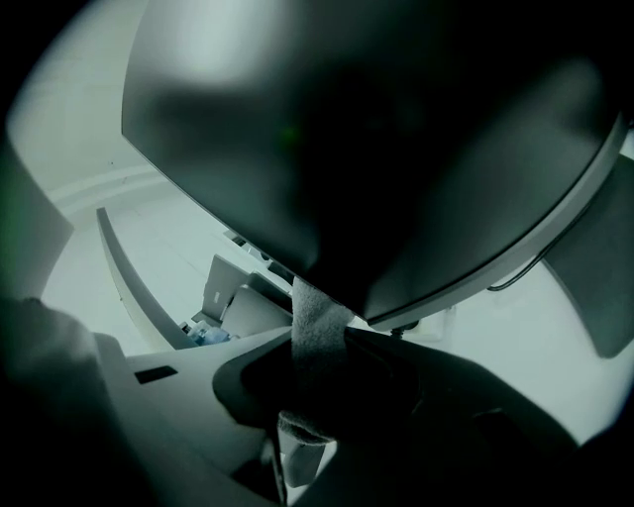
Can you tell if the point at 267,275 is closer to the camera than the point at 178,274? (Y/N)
N

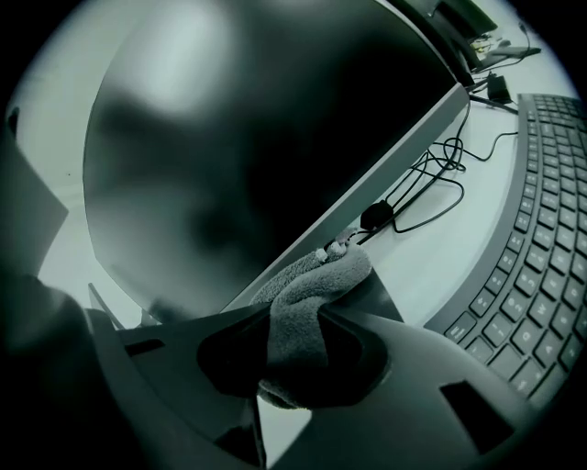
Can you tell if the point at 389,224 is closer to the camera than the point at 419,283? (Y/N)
N

